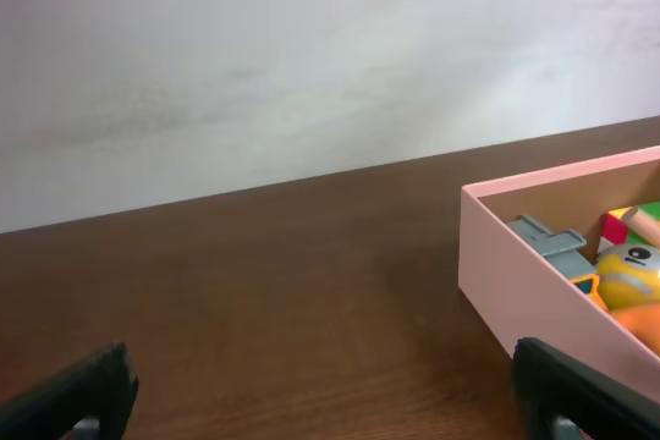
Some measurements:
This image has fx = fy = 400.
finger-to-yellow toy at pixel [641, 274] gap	28.2 centimeters.
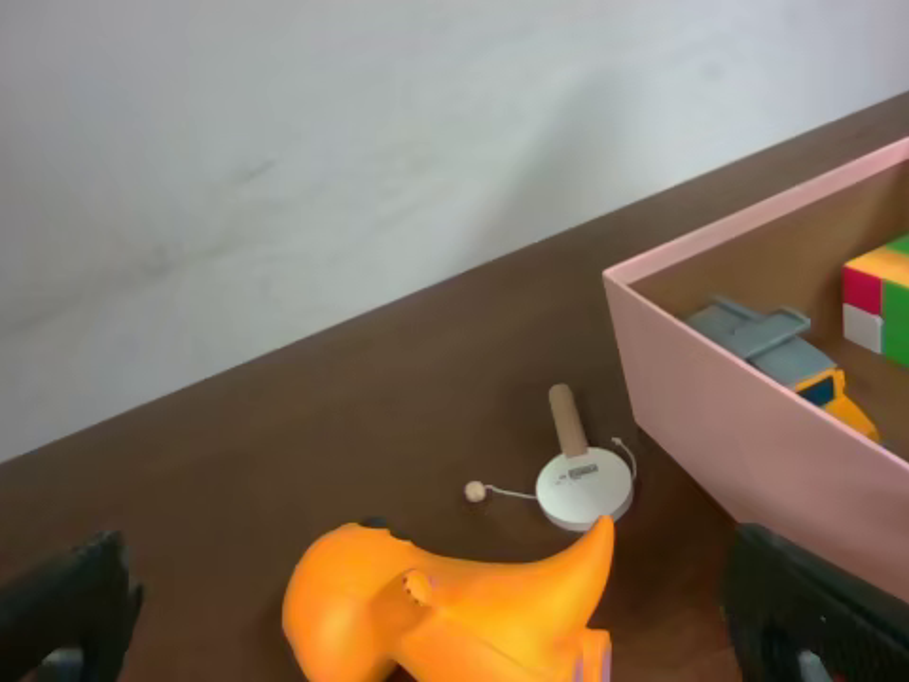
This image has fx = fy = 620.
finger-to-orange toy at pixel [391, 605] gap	15.7 centimeters.
